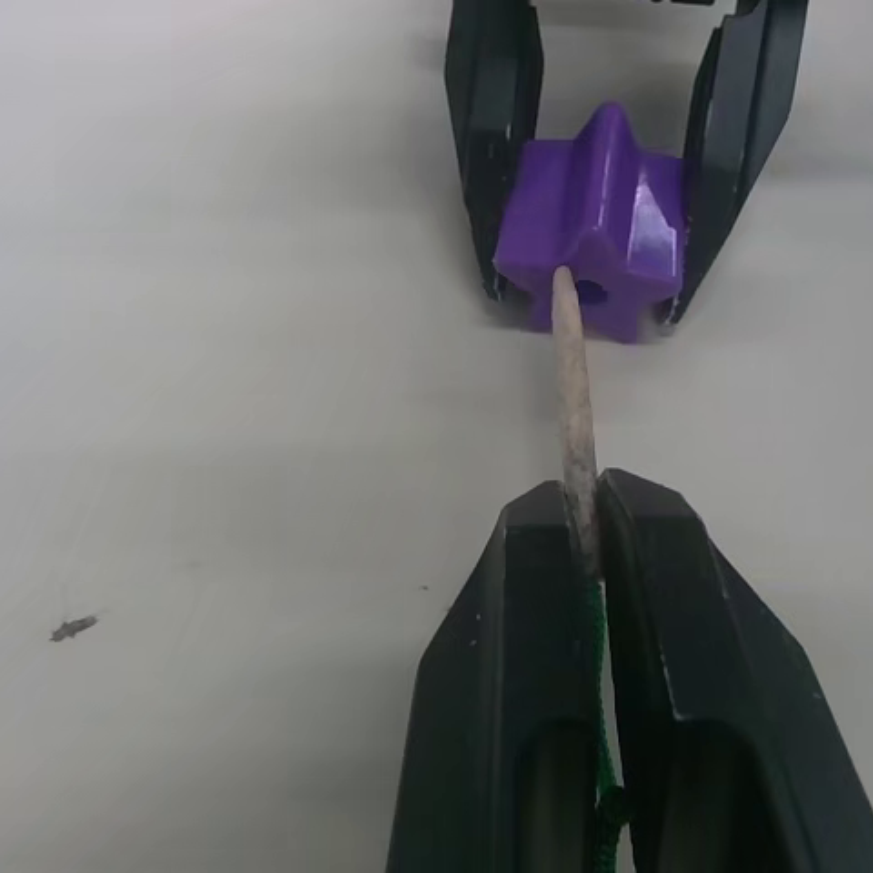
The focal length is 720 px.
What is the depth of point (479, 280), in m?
0.143
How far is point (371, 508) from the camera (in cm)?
12.2
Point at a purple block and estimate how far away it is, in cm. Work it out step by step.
Location: (597, 220)
Edges: (582, 302), (617, 105)
Size in the image = √((617 − 582)² + (302 − 105)²) = 200 px
True size ≈ 3.5 cm
Depth = focal length × true size / size in the image = 720 × 3.5 / 200 = 12.6 cm
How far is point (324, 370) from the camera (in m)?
0.134
